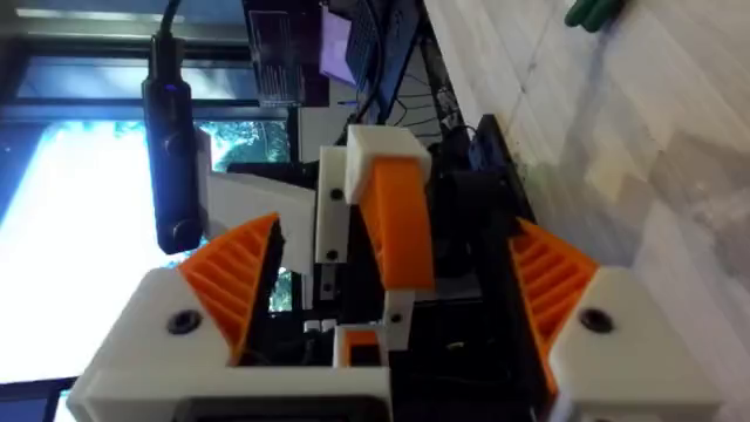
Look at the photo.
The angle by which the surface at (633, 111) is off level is 0 deg.
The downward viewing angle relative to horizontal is 9 deg.
